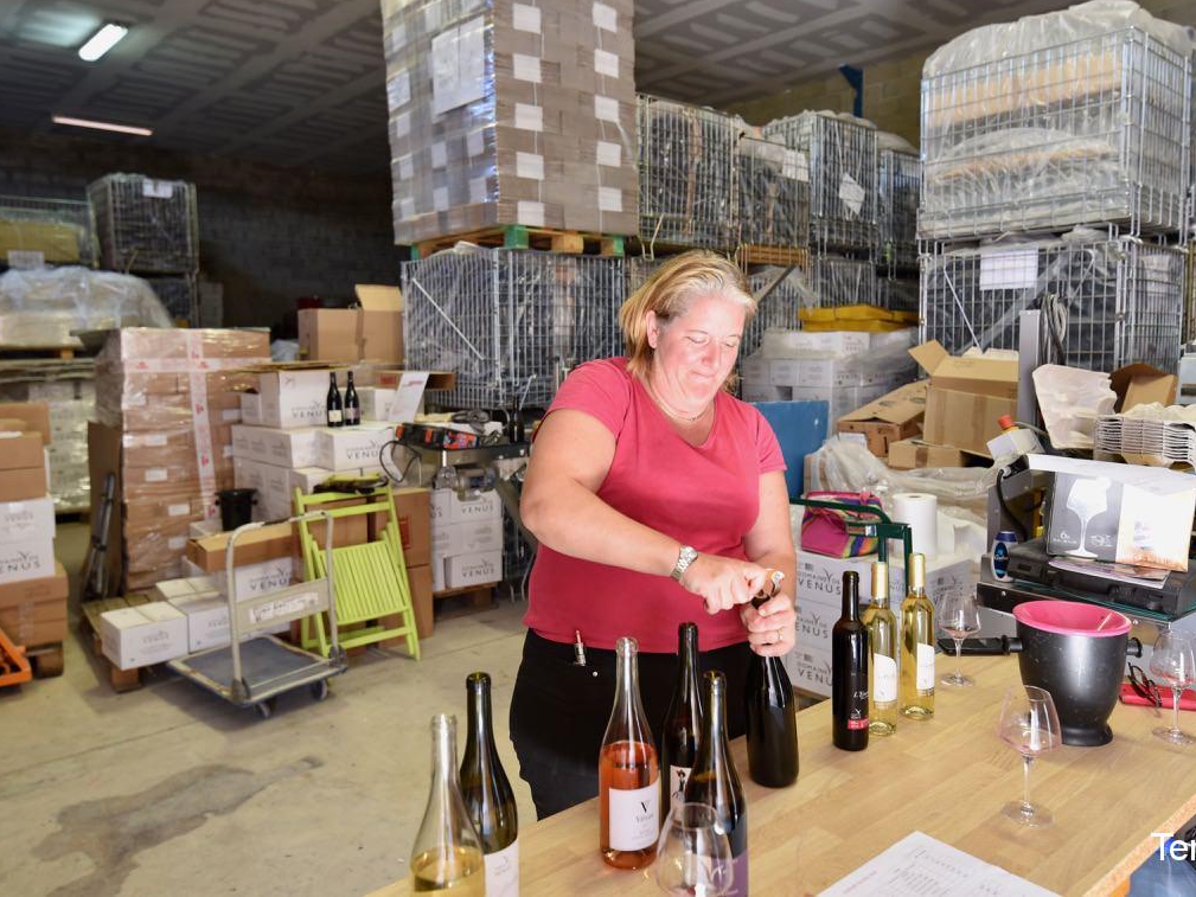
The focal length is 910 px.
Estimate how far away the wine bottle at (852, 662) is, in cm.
152.1
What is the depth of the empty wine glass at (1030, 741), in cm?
135.1
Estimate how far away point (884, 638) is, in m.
1.64
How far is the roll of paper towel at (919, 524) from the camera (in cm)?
320.5
